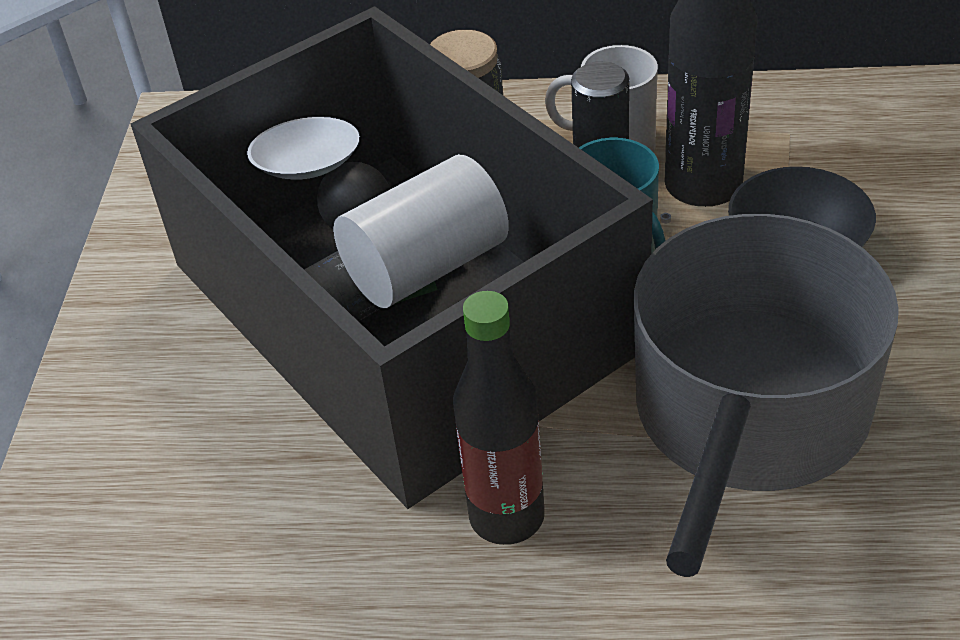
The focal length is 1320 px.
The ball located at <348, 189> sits 115.3 cm from the camera.
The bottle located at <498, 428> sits 91.3 cm from the camera.
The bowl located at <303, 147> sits 121.0 cm from the camera.
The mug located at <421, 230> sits 99.7 cm from the camera.
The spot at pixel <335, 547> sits 102.3 cm from the camera.
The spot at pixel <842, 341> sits 111.7 cm from the camera.
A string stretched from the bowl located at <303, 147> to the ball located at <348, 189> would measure 8.6 cm.
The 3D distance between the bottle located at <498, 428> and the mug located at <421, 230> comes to 17.5 cm.
